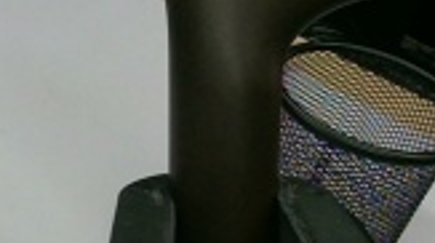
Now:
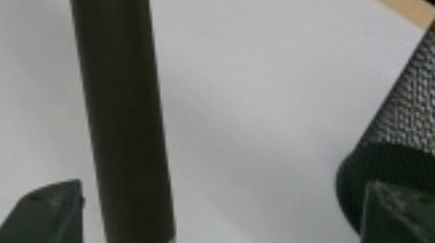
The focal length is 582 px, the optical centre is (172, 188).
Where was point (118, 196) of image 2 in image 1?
moved
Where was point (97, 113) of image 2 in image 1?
moved
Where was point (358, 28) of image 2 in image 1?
hidden
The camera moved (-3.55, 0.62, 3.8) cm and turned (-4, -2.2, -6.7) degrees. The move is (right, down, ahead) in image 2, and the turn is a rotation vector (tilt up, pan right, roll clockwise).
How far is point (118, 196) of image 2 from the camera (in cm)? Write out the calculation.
In image 1: it moved, so can't triangulate
Estimated depth ≈ 13.7 cm
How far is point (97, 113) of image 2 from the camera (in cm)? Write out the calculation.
In image 1: it moved, so can't triangulate
Estimated depth ≈ 13.2 cm
